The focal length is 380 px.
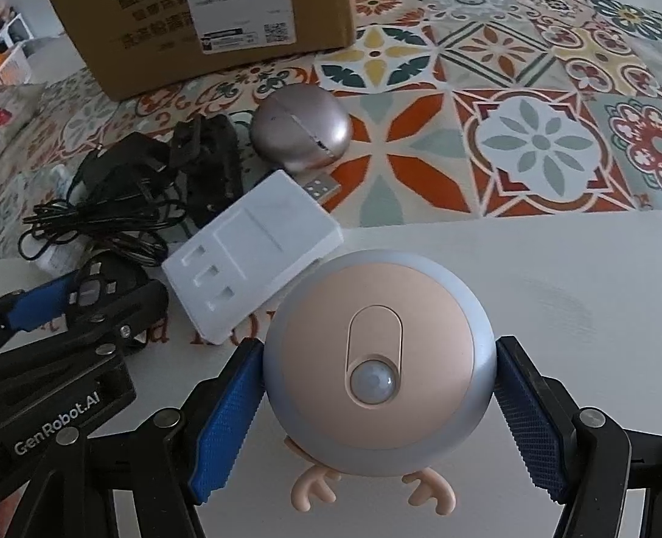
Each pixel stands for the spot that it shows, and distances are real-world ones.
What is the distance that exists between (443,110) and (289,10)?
0.428 feet

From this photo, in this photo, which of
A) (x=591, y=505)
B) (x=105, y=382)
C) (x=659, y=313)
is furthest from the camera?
(x=659, y=313)

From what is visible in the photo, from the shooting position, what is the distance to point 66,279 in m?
0.168

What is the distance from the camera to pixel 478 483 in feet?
0.377

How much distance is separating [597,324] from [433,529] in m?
0.106

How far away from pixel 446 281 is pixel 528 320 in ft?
0.197

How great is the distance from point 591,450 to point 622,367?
9.0 cm

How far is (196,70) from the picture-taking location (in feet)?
0.852

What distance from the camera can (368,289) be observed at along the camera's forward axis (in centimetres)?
10.3

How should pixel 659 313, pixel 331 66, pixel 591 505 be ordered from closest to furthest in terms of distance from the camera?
pixel 591 505, pixel 659 313, pixel 331 66

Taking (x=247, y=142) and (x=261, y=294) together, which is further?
(x=247, y=142)

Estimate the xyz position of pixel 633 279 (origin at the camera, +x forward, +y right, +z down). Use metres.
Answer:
(0.131, 0.138, 0.007)

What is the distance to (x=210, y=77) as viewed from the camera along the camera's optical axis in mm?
265

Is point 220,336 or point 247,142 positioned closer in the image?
point 220,336

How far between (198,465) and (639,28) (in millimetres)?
453

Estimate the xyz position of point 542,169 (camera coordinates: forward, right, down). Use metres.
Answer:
(0.167, 0.109, -0.051)

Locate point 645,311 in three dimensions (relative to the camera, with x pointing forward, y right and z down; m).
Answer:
(0.124, 0.139, 0.022)

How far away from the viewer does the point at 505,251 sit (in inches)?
6.00

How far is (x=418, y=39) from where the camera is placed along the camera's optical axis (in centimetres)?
23.8

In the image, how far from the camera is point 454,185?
172mm

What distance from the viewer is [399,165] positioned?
0.606ft

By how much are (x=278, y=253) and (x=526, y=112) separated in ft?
0.536

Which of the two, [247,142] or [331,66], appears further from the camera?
[331,66]
